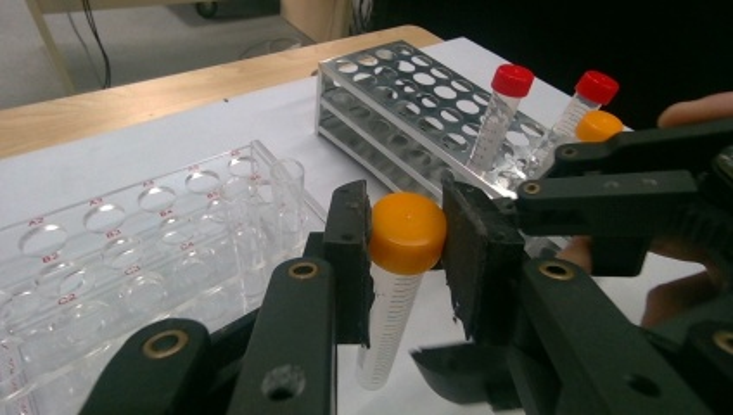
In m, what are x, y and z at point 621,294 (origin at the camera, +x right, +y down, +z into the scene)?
(0.197, 0.067, 0.287)

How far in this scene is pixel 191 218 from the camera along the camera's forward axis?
18.5cm

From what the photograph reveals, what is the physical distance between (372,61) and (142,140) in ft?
0.683

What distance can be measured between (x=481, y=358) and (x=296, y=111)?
329mm

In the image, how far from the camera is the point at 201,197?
195 mm

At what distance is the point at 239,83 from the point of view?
1.434 feet

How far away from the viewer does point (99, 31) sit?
1783 millimetres

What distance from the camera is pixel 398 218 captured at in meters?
0.095

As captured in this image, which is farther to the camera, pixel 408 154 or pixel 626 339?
pixel 408 154

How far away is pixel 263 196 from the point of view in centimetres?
20.3

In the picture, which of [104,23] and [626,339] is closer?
[626,339]

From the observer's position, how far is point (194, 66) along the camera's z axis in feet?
5.591

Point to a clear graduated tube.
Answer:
(386,319)

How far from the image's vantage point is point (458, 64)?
0.521 metres

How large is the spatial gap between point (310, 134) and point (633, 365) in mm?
337

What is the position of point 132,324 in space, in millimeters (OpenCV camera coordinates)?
(-93, 46, 148)

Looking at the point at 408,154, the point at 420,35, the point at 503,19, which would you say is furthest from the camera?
the point at 503,19

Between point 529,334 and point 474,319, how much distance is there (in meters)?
0.013
